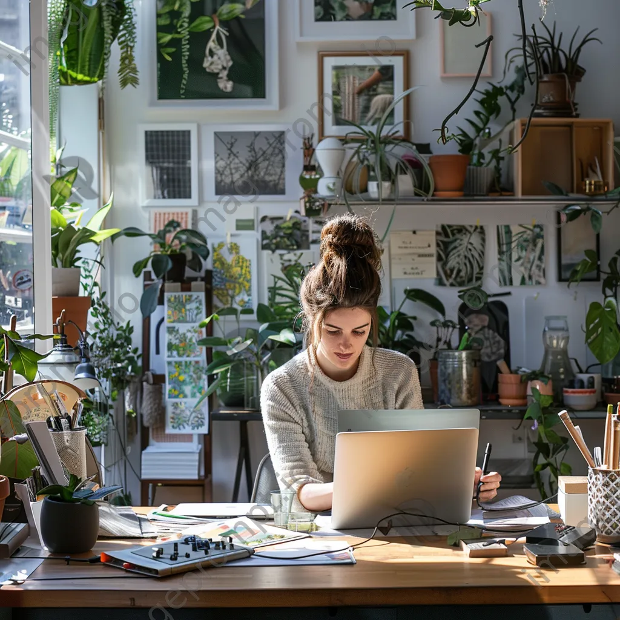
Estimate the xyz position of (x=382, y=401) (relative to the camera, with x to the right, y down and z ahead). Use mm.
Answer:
(212, 268, 2375)

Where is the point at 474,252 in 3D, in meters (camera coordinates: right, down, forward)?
(0.76, -0.27, 3.75)

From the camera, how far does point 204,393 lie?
362 cm

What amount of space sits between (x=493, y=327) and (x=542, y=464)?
2.29 ft

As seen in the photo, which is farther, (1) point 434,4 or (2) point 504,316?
(2) point 504,316

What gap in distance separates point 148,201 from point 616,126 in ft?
7.16

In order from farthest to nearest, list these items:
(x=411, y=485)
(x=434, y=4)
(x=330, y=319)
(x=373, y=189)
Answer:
(x=373, y=189), (x=330, y=319), (x=411, y=485), (x=434, y=4)

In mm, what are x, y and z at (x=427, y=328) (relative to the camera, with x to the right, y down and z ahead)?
(536, 84, 3713)

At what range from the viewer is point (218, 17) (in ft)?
12.1

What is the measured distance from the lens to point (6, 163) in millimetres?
2635

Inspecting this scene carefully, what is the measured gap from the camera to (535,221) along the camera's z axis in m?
3.74

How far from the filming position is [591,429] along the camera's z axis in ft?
12.1

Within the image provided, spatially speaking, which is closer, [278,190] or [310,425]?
[310,425]

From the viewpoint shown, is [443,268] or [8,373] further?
[443,268]

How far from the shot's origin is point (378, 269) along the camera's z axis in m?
2.38

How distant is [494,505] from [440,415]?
34 centimetres

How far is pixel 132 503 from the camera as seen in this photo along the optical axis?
3734 millimetres

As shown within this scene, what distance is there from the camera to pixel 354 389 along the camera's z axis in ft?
7.73

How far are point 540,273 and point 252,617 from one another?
2679mm

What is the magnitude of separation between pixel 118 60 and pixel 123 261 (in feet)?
3.04

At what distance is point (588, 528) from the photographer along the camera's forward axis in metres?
1.72

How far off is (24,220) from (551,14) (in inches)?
97.8

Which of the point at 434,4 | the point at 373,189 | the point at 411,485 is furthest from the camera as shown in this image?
the point at 373,189
